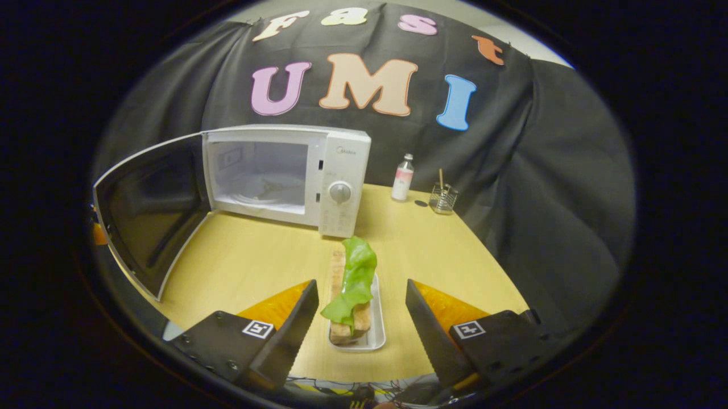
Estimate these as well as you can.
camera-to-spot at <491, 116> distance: 0.608 m
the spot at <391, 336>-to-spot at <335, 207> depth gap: 0.164 m
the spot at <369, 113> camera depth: 0.642 m
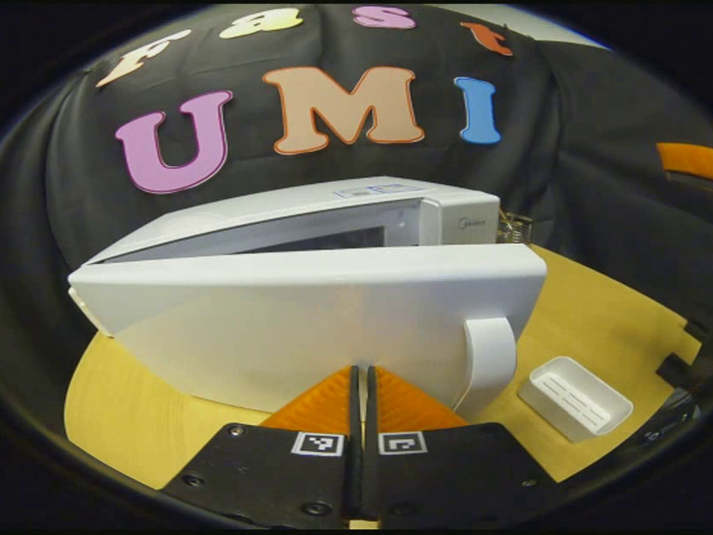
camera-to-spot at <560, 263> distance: 0.520 m
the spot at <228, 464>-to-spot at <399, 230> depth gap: 0.199 m
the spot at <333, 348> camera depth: 0.143 m
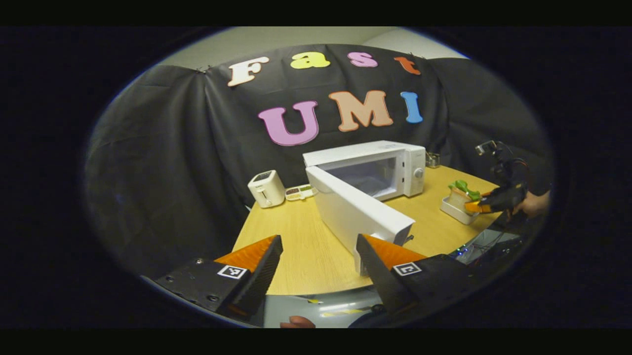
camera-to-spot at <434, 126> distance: 0.757 m
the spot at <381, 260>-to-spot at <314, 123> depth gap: 0.680 m
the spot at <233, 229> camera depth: 0.789 m
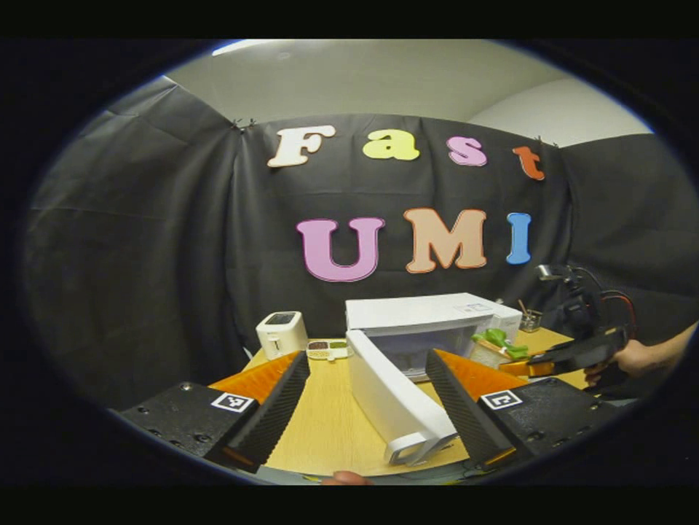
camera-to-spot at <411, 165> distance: 0.746 m
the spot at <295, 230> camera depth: 0.787 m
